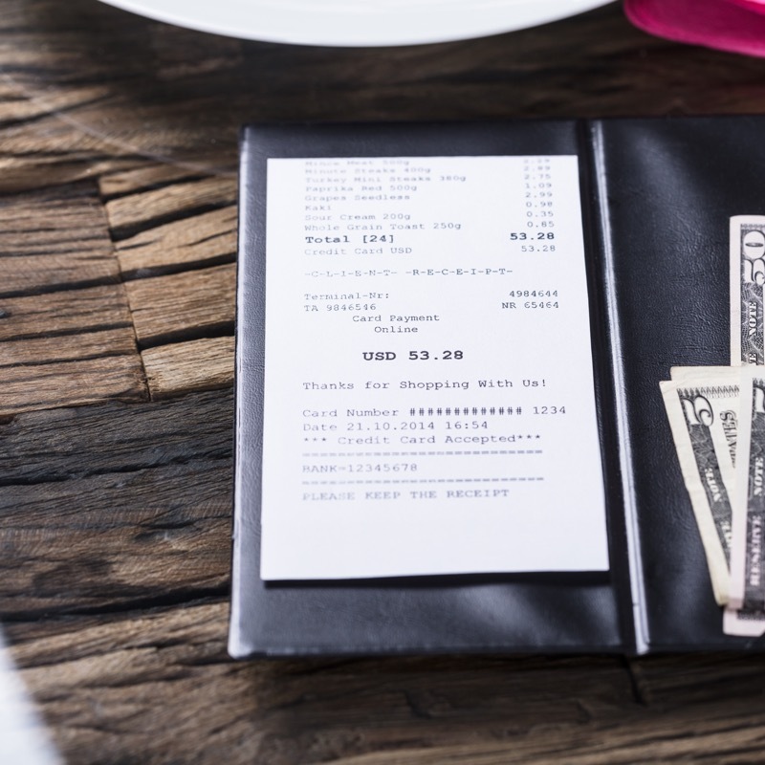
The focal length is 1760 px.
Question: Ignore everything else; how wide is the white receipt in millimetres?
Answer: About 87 millimetres.

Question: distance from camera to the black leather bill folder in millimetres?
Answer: I'd estimate 474 millimetres.

